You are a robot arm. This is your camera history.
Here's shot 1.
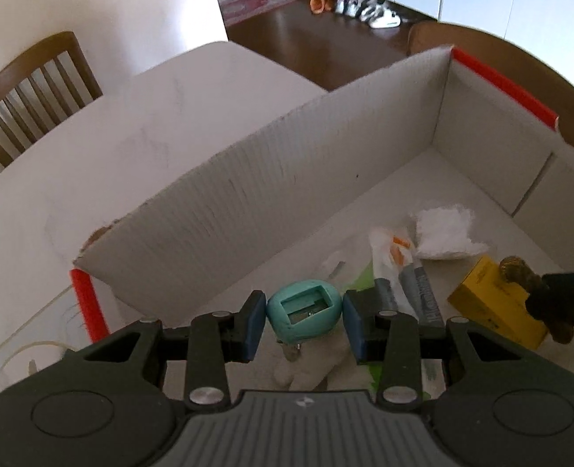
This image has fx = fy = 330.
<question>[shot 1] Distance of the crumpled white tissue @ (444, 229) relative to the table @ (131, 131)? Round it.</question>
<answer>14 inches</answer>
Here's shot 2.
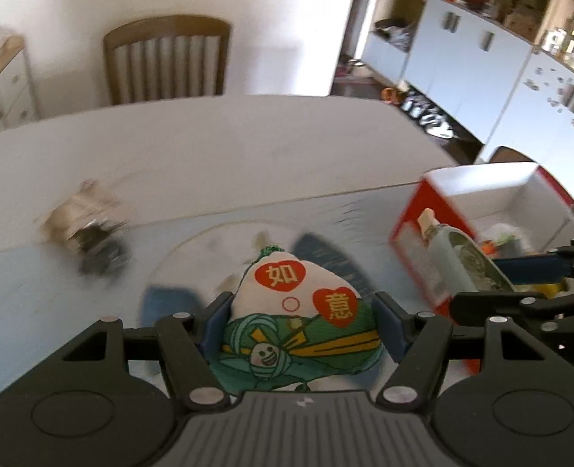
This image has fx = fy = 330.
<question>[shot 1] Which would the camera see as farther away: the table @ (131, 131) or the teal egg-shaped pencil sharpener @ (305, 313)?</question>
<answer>The table</answer>
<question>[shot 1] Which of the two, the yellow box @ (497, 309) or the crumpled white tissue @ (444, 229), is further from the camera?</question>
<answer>The crumpled white tissue</answer>
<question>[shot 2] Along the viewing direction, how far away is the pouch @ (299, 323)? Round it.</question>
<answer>5 inches</answer>
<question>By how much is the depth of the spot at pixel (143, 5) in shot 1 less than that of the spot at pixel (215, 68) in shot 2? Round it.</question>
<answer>9 inches</answer>
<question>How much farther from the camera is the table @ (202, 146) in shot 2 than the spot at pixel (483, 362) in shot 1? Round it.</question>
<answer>16 inches</answer>
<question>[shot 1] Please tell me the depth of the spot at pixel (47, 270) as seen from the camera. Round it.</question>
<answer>11 inches</answer>
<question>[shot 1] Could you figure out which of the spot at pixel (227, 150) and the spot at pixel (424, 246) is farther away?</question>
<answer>The spot at pixel (424, 246)</answer>
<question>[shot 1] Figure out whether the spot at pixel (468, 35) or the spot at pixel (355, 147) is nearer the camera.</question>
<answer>The spot at pixel (355, 147)</answer>
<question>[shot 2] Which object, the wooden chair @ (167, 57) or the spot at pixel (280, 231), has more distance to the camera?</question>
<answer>The wooden chair @ (167, 57)</answer>
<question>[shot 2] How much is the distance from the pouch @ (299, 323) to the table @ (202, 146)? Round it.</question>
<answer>16 inches</answer>
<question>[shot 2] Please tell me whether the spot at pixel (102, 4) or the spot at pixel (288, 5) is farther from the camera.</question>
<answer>The spot at pixel (288, 5)</answer>
